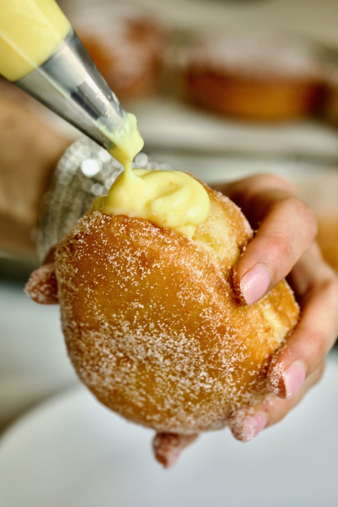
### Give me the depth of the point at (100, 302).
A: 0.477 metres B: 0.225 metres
B

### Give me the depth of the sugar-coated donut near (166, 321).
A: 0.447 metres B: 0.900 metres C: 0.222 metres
C

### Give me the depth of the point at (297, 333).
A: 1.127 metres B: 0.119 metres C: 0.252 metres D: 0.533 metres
C

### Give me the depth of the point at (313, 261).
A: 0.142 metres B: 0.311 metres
B

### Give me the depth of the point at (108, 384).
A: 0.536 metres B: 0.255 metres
B

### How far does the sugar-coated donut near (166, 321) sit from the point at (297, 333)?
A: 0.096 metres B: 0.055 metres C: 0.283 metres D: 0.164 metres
B

